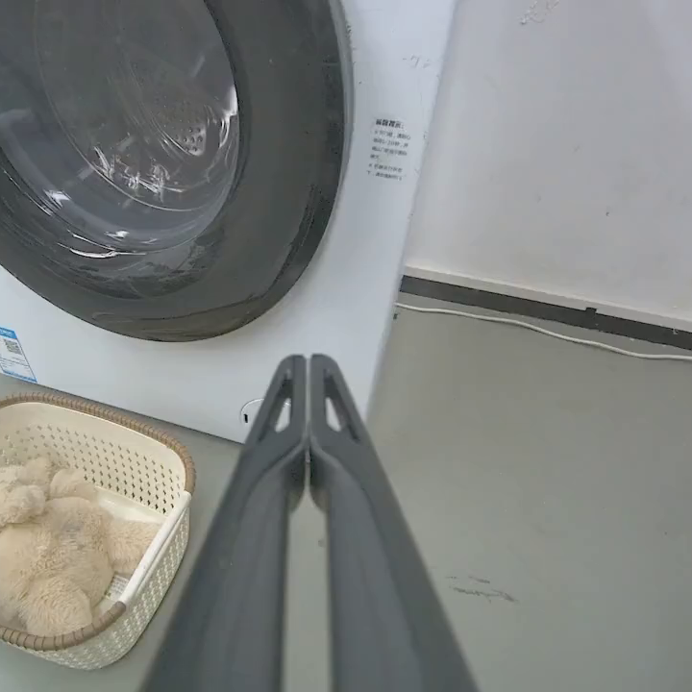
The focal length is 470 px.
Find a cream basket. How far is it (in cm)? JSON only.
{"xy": [130, 457], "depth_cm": 58.7}
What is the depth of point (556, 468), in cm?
71.8
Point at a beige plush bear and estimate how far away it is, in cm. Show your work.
Pixel: (57, 558)
Opposite edges: (9, 526), (105, 590)
Apparent span = √((105 − 9)² + (590 − 526)²) = 115 px
Physical span ≈ 12.1 cm
Distance = focal length × physical span ÷ apparent span = 470 × 12.1 ÷ 115 = 49.5 cm
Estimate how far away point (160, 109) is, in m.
0.464
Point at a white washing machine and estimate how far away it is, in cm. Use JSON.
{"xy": [160, 147], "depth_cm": 48.7}
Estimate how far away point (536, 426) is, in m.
0.785
